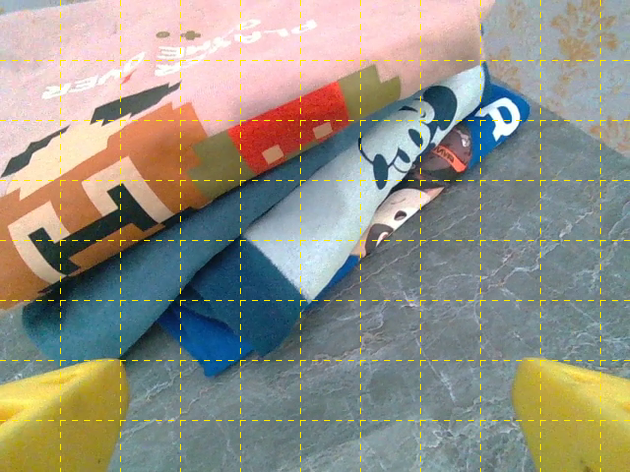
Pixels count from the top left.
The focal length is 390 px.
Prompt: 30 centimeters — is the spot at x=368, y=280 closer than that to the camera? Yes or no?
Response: Yes.

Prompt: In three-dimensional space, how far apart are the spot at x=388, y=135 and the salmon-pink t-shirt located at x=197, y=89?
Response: Roughly 8.6 centimeters.

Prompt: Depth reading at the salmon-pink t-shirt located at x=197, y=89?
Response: Roughly 14.4 centimeters.

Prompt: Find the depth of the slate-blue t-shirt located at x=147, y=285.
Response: Roughly 15.8 centimeters.

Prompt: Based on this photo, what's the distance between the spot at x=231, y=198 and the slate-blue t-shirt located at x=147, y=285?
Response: Roughly 5.0 centimeters.

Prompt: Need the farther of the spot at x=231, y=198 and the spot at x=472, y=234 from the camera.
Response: The spot at x=472, y=234.

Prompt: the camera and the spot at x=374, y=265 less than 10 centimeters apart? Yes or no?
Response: No.

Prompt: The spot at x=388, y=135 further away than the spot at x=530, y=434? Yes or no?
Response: Yes.

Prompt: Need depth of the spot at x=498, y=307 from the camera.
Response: Roughly 17.7 centimeters.

